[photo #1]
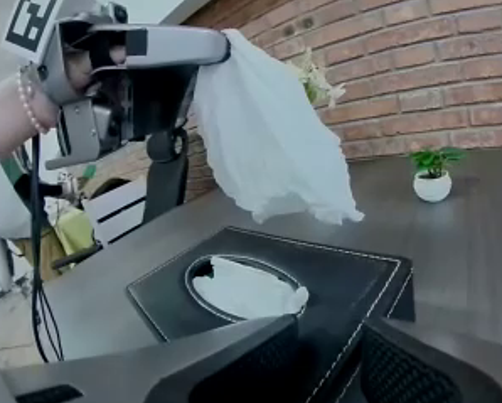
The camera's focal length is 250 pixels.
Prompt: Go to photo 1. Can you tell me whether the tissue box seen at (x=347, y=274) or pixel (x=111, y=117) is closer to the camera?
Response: The tissue box seen at (x=347, y=274)

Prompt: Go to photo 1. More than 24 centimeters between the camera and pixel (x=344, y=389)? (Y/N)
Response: N

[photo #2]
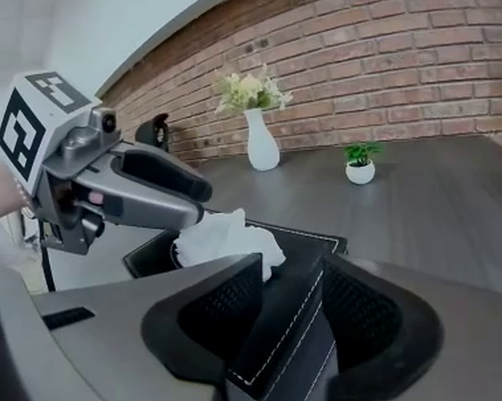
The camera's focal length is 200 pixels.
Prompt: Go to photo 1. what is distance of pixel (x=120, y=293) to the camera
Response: Around 45.7 centimeters

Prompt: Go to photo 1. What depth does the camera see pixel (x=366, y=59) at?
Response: Around 59.0 centimeters

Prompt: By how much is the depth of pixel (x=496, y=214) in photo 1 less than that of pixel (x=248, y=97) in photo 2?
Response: 30.7 centimeters

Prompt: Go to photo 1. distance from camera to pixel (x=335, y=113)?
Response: Around 72.1 centimeters

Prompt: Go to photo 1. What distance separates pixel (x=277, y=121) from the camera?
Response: Around 16.0 centimeters

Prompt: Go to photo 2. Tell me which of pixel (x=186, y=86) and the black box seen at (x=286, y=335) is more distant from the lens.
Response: Pixel (x=186, y=86)

